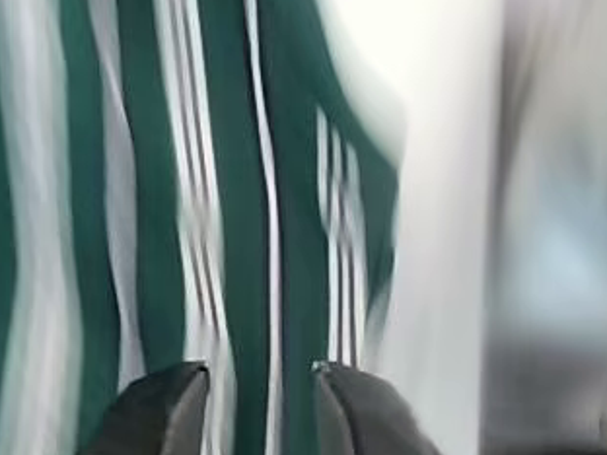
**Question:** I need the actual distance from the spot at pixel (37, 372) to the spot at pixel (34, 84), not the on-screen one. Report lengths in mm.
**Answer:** 65mm

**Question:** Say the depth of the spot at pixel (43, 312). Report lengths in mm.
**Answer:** 125mm

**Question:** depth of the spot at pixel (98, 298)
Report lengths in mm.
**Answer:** 132mm

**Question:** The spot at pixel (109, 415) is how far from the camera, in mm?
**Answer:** 69mm

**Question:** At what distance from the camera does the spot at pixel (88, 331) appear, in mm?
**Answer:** 129mm

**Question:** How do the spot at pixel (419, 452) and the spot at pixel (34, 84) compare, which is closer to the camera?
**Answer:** the spot at pixel (419, 452)

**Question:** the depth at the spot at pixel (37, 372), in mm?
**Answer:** 121mm

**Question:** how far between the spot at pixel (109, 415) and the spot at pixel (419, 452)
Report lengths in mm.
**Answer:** 38mm

